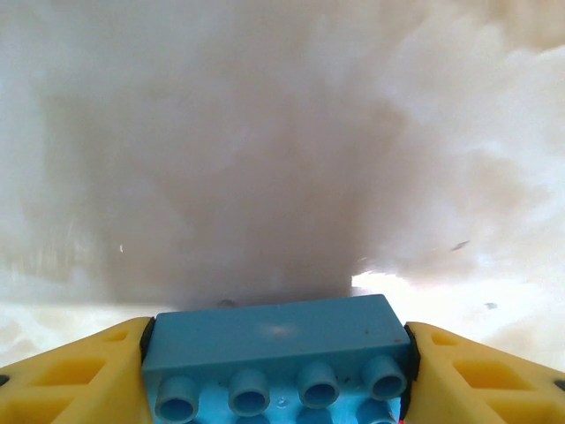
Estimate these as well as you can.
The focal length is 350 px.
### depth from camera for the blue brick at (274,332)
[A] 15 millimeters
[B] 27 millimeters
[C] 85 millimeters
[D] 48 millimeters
C

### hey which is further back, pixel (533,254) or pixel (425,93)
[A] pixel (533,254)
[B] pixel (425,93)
A

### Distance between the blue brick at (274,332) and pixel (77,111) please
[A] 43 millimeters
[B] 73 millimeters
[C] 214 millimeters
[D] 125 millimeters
B

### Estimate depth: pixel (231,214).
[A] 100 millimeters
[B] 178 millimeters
A

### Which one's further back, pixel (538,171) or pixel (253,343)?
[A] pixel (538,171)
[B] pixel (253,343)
A

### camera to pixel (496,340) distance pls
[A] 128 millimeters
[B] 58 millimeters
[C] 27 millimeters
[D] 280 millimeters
A

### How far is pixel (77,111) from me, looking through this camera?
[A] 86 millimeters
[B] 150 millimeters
A

